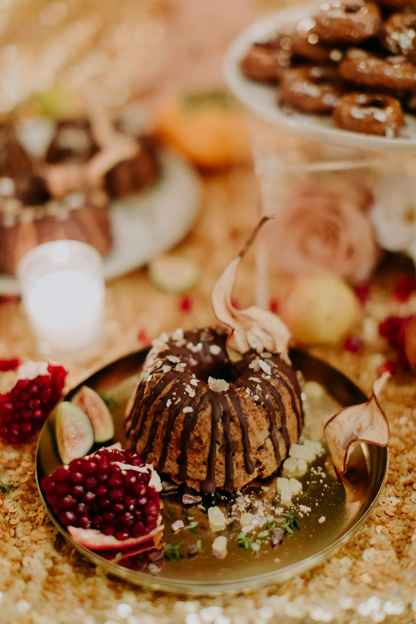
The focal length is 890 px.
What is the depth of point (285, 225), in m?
0.646
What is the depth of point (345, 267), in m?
0.638
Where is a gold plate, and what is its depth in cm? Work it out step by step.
Pixel: (243, 562)
Opposite edges: (46, 509), (380, 486)
Apparent size = √((380 − 46)² + (509 − 486)²) = 335 px
Actual size ≈ 17.0 cm
Distance = focal length × actual size / apparent size = 890 × 17.0 / 335 = 45.2 cm
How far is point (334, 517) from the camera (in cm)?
44.8
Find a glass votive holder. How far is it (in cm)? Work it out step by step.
Pixel: (63, 297)
Opposite edges: (56, 241), (72, 357)
Apparent size = √((72 − 56)² + (357 − 241)²) = 117 px
Actual size ≈ 7.9 cm
Distance = focal length × actual size / apparent size = 890 × 7.9 / 117 = 60.1 cm
